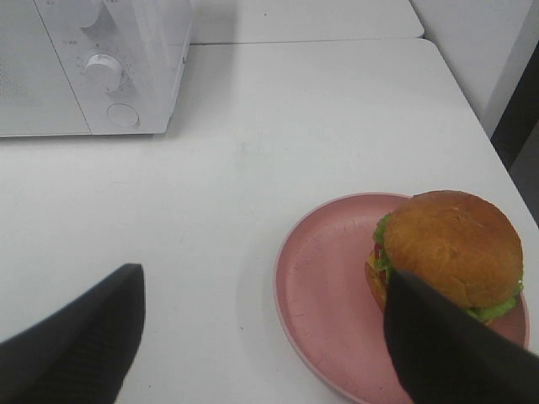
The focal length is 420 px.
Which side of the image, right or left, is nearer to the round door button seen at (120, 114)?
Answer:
left
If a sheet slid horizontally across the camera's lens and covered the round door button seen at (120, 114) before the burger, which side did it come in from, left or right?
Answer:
left
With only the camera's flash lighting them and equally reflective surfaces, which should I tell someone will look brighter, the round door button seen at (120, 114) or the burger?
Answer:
the burger
